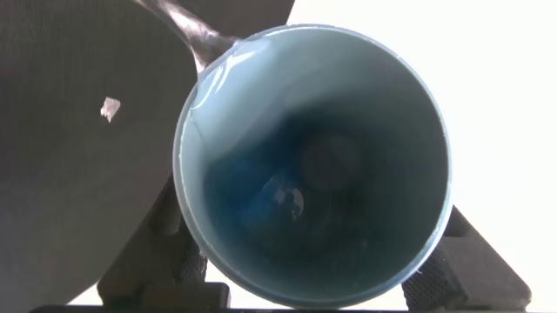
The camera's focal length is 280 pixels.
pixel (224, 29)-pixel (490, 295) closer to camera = Pixel (490, 295)
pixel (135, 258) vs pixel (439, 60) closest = Pixel (135, 258)
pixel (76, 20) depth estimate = 197 mm
